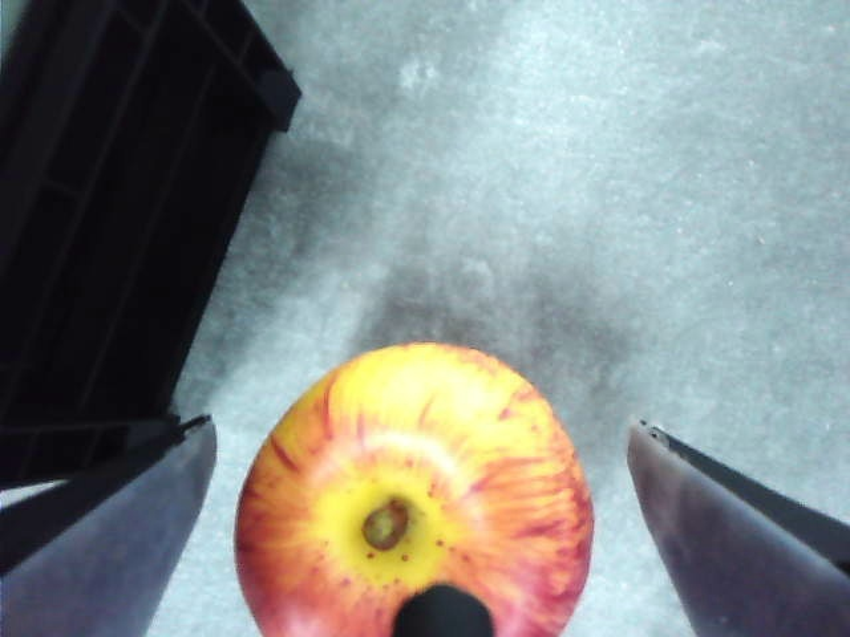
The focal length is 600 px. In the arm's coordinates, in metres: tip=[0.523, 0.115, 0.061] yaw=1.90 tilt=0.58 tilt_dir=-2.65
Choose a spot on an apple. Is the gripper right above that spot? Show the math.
Apple: at (415, 495)
Going straight down, the gripper lands at: (435, 432)
Gap right in the image ≈ -0.002 m
Gap up in the image ≈ -0.011 m
Image right, in the arm's axes = (cos(yaw), sin(yaw)) = (cos(1.90), sin(1.90)) = (-0.323, 0.946)
Image up, in the arm's axes = (-sin(yaw), cos(yaw)) = (-0.946, -0.323)
Move = gap right × image right + gap up × image up = -0.002 × (-0.323, 0.946) + (-0.011) × (-0.946, -0.323) = (0.011, 0.002) m
Goal = tip + move = (0.523, 0.115) + (0.011, 0.002) = (0.534, 0.117) m
Length of the move = √(0.011² + 0.002²) = 0.011 m
Lined up (within 0.02 m)? 0.011 < 0.02, so yes
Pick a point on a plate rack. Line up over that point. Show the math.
Plate rack: at (113, 226)
Going straight down, the gripper lands at: (435, 432)
Gap right in the image ≈ -0.070 m
Gap up in the image ≈ 0.044 m
Image right, in the arm's axes = (cos(yaw), sin(yaw)) = (cos(1.90), sin(1.90)) = (-0.323, 0.946)
Image up, in the arm's axes = (-sin(yaw), cos(yaw)) = (-0.946, -0.323)
Move = gap right × image right + gap up × image up = -0.070 × (-0.323, 0.946) + 0.044 × (-0.946, -0.323) = (-0.019, -0.080) m
Goal = tip + move = (0.523, 0.115) + (-0.019, -0.080) = (0.504, 0.035) m
Length of the move = √((-0.019)² + (-0.080)²) = 0.082 m
Lined up already (within 0.02 m)? 0.082 ≥ 0.02, so no
